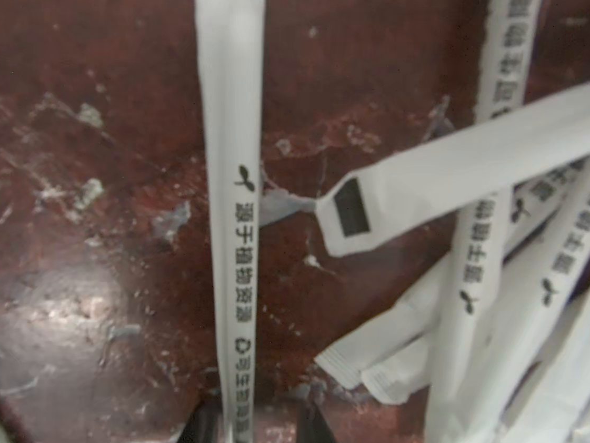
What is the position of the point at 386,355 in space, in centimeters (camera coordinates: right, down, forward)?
(2.4, 3.3, 9.9)

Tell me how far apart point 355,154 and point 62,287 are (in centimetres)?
7.2

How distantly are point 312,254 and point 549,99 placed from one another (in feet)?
0.174

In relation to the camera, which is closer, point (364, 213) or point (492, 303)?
point (364, 213)

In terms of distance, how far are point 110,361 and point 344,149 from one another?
0.074 m

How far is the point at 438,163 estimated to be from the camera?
0.066 meters

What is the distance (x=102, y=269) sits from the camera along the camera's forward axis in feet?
0.251

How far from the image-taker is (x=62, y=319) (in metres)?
0.078

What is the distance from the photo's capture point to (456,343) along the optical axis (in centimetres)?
9.1

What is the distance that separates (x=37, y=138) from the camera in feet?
0.215

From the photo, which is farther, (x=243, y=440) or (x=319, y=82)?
(x=243, y=440)

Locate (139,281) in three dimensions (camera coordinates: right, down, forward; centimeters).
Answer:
(-3.7, 1.3, 7.9)

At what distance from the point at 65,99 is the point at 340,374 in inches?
3.58

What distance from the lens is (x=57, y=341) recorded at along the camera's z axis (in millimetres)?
79

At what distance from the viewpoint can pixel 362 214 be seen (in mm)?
66

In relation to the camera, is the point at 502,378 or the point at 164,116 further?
the point at 502,378

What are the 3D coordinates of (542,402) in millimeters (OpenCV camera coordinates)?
(61, 42, 97)

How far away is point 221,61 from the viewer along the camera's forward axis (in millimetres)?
67

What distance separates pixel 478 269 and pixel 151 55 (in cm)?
8.2

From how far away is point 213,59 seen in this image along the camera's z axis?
0.220 ft

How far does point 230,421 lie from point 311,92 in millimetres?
80
